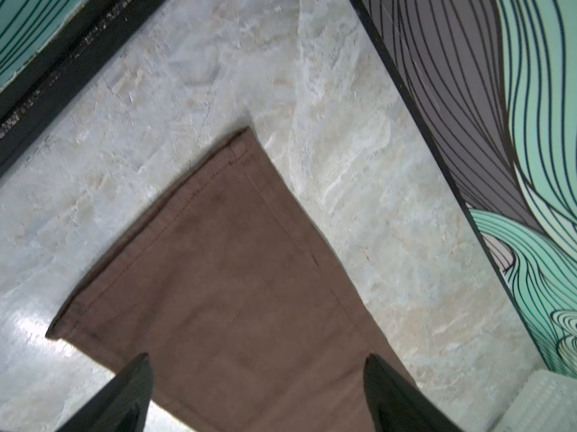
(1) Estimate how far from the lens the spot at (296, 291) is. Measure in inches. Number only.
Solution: 10.6
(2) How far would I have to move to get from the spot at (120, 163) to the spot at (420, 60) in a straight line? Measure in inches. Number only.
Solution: 11.9
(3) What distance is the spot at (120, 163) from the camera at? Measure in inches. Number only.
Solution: 7.0
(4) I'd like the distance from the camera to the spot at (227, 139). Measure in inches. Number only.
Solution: 8.2
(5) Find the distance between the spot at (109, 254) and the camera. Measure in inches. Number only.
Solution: 7.2
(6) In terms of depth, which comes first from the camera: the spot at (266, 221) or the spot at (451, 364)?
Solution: spot at (266, 221)
